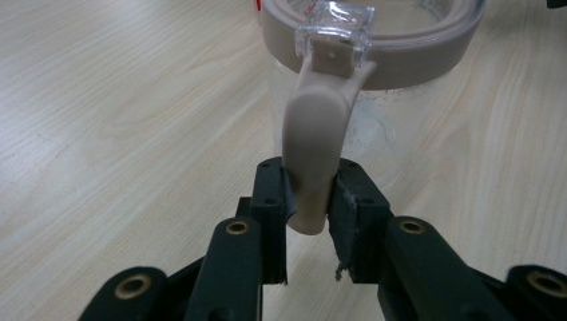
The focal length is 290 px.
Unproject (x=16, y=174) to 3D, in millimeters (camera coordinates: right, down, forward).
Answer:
(-167, 9, 181)

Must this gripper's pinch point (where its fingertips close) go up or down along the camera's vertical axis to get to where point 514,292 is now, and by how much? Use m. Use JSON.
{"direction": "down", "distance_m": 0.018}

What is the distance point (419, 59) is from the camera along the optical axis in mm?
93

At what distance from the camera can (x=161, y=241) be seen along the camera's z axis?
0.152m

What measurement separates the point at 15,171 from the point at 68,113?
5.3cm

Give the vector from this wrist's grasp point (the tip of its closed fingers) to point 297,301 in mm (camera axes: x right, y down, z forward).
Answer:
(-3, 58, 20)

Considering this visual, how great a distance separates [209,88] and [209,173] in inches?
3.05

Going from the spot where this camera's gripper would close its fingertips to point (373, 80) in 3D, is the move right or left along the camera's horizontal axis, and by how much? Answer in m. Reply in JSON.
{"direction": "right", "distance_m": 0.021}

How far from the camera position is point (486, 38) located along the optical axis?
247 millimetres

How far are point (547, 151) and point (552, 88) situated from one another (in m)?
0.066

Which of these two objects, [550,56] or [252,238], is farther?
[550,56]

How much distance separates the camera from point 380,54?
8.0 centimetres

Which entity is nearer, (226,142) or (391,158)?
(391,158)

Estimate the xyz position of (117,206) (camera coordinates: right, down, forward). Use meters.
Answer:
(-0.095, 0.026, 0.165)

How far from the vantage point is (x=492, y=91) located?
0.685ft

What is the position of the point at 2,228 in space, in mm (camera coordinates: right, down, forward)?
(-156, 37, 160)

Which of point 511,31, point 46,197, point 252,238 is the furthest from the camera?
point 511,31

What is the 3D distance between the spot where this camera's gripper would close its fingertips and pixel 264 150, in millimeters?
76

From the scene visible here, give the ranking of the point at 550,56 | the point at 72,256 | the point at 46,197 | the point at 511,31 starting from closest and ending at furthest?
the point at 72,256, the point at 46,197, the point at 550,56, the point at 511,31

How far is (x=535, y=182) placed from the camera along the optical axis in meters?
0.165

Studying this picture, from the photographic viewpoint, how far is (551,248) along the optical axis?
0.143 m

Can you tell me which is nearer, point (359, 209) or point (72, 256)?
point (359, 209)

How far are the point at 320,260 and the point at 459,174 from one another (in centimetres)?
9.8

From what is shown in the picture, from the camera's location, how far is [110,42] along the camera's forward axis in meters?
0.264

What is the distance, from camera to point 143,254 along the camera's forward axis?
149 millimetres

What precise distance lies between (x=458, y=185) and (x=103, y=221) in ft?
0.658

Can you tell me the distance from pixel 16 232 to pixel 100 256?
5.4 cm
